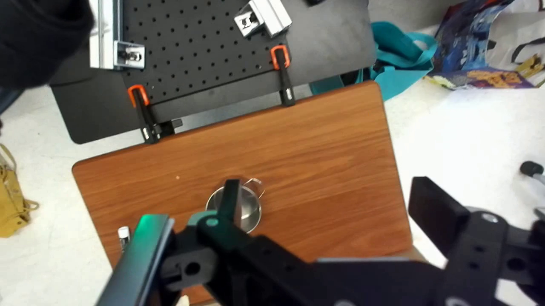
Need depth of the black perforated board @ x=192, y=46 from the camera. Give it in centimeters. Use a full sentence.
In this image, the depth of the black perforated board @ x=192, y=46 is roughly 55 centimetres.
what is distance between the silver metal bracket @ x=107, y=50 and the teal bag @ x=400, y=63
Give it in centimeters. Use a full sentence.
Taking depth into account, the silver metal bracket @ x=107, y=50 and the teal bag @ x=400, y=63 are 87 centimetres apart.
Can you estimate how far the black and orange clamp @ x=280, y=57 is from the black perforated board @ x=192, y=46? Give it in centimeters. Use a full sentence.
A string stretched from the black perforated board @ x=192, y=46 to the black and orange clamp @ x=280, y=57 would measure 16 centimetres.
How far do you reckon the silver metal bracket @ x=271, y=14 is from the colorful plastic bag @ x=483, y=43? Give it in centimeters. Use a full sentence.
The segment joining the silver metal bracket @ x=271, y=14 and the colorful plastic bag @ x=483, y=43 has a length of 74 centimetres.
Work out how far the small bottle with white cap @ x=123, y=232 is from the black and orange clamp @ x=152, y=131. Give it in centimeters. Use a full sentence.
The direct distance between the small bottle with white cap @ x=123, y=232 and the black and orange clamp @ x=152, y=131 works out to 20 centimetres.
